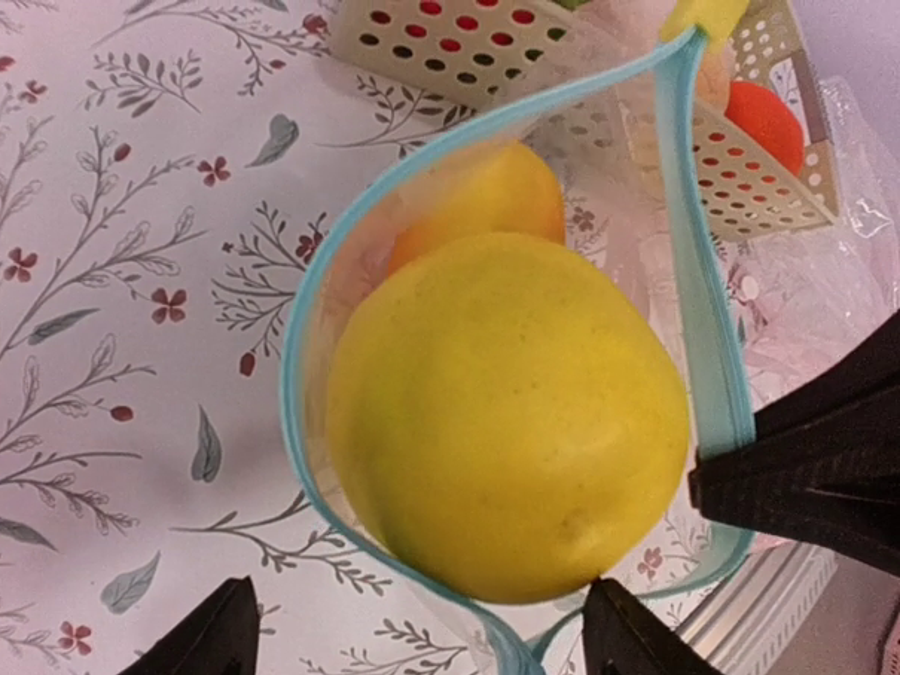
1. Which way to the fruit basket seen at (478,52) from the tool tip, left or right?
Right.
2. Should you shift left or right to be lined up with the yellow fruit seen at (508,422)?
Right.
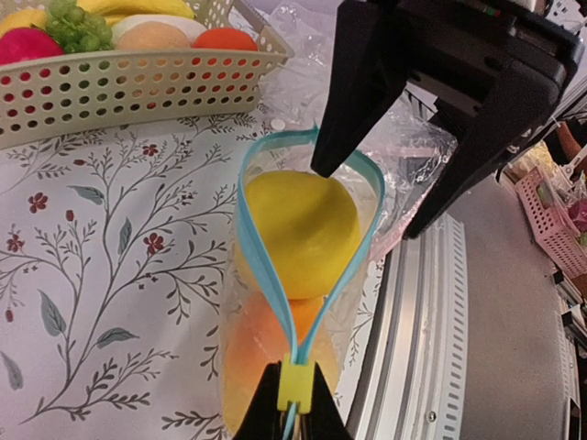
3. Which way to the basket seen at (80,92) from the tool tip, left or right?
Left.
